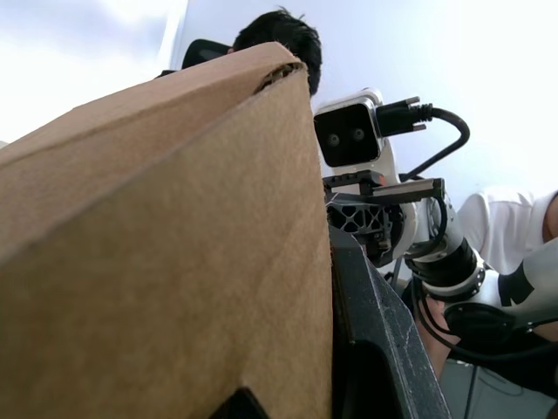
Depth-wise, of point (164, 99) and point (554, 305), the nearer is point (164, 99).
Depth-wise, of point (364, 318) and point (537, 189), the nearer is point (364, 318).
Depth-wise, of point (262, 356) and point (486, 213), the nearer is point (262, 356).
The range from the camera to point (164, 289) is 4.6 cm.
